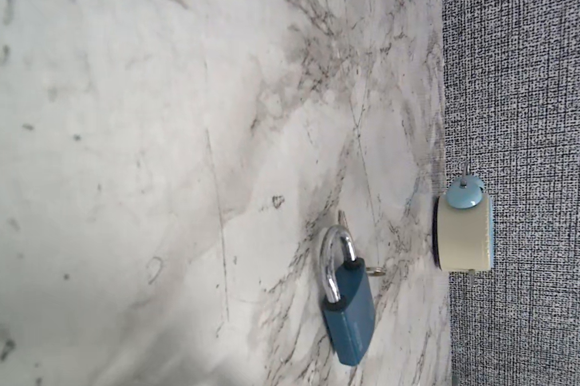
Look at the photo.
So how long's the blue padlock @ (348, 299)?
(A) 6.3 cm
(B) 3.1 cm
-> (A) 6.3 cm
